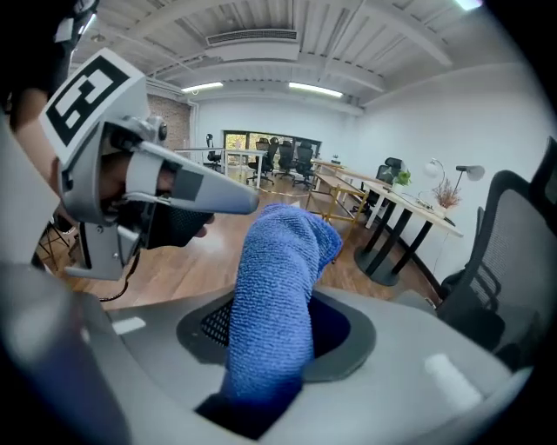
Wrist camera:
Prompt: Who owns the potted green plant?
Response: I can't tell from the photo who owns the plant.

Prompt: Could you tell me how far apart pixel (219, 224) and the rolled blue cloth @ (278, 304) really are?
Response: Estimated: 155.5 cm.

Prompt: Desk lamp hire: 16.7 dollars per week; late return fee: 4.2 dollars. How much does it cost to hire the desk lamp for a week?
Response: Hiring the desk lamp costs 16.7 dollars per week.

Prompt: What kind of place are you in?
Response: an office with a wooden floor

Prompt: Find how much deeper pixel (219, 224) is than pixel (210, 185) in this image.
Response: Pixel (219, 224) is farther by 138.0 cm.

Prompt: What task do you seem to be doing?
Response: handling a cloth

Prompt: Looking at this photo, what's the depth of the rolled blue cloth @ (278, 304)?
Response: Around 5.5 cm.

